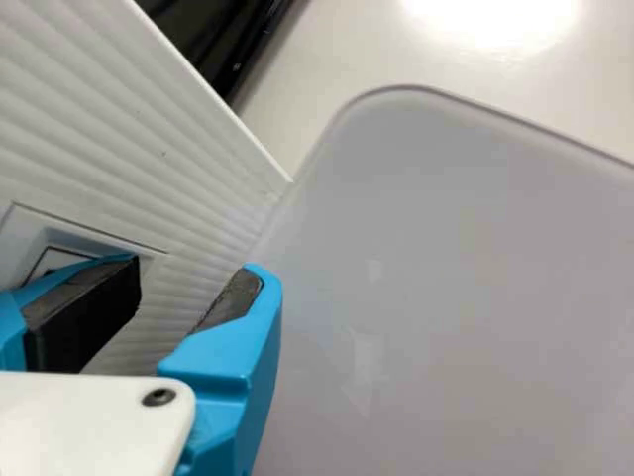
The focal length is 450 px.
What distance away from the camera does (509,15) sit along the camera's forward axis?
2.092 ft

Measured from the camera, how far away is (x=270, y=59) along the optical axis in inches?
28.62

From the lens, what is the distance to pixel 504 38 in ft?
2.08

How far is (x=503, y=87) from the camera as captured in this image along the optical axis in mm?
618

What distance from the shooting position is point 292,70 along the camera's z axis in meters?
0.71

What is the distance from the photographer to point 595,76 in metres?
0.59

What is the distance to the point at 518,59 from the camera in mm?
621

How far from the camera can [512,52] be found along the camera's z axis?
24.64 inches

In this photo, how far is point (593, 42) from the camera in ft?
1.97
